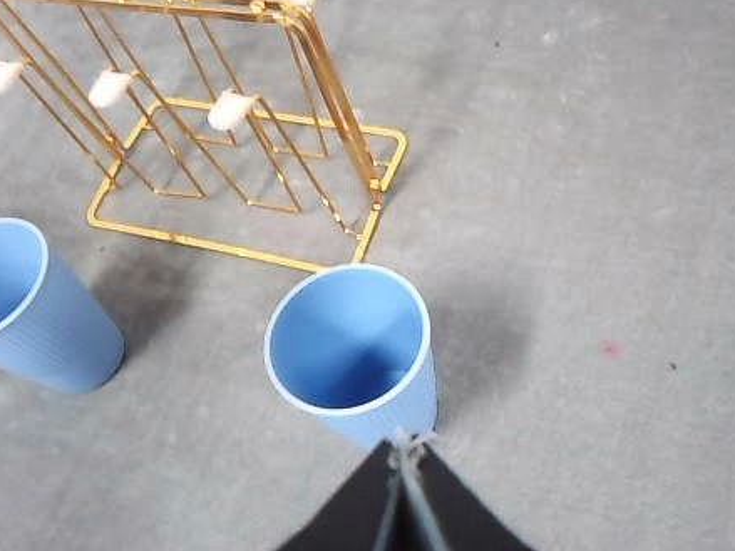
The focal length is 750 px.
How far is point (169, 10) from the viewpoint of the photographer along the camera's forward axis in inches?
16.43

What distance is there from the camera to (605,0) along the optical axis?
0.580 metres

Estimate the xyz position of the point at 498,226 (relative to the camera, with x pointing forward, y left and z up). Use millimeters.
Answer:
(502, -87, 33)

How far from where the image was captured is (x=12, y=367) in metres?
0.464

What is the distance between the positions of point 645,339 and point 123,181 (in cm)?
40.5

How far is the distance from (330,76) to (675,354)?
0.836ft

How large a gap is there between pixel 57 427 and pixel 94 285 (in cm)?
10.7

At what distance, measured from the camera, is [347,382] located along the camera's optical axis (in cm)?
44.4

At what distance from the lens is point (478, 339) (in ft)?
1.528

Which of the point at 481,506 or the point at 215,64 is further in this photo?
the point at 215,64

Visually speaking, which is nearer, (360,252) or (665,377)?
(665,377)

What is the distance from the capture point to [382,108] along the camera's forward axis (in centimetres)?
57.8

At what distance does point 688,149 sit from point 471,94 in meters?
0.160

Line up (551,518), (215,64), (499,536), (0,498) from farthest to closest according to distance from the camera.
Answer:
(215,64), (0,498), (551,518), (499,536)

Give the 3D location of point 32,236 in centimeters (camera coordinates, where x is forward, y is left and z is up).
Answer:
(45.5, 19.4, 2.2)

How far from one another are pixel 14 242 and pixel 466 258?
0.278 meters

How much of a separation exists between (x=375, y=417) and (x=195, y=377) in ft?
0.604

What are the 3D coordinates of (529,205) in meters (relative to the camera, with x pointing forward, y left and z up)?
(0.506, -0.109, 0.047)

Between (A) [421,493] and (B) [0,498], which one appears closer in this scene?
(A) [421,493]

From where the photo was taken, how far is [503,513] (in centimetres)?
41.0

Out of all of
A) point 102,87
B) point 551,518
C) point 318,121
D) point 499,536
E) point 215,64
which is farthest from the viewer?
point 215,64

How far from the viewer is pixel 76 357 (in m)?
0.482

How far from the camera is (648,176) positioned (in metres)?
0.495
